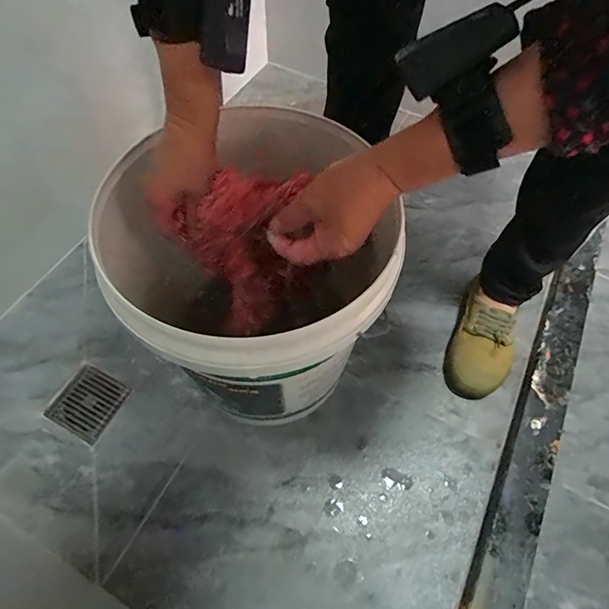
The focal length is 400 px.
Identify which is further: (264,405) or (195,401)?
(195,401)

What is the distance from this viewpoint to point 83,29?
58.7cm

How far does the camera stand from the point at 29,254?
68.7 cm

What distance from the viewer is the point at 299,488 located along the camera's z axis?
0.564m

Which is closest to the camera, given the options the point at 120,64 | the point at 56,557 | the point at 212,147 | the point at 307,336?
the point at 307,336

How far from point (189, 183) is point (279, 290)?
0.137 meters

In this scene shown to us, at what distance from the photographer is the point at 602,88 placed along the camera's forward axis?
0.735 feet

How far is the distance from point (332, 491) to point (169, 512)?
0.224m

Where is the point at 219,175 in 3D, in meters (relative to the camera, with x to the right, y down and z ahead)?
(-0.078, -0.117, 0.366)

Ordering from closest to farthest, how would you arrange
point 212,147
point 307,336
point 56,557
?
point 307,336, point 212,147, point 56,557

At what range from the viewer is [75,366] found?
639mm

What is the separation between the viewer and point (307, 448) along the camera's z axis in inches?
23.31

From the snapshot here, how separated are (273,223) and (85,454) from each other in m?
0.461

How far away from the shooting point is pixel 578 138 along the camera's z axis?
9.61 inches

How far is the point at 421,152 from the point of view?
28.7cm

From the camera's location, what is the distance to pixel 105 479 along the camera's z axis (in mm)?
560

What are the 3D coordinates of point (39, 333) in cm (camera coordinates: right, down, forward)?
(-43.9, 4.9, 66.5)

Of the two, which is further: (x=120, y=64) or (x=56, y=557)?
(x=120, y=64)

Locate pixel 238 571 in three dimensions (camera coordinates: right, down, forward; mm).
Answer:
(-85, 342, 514)

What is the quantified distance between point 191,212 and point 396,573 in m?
0.512

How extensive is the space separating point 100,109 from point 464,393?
759 mm

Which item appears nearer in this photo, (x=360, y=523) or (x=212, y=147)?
(x=212, y=147)

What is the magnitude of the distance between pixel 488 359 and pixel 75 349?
65.9 centimetres
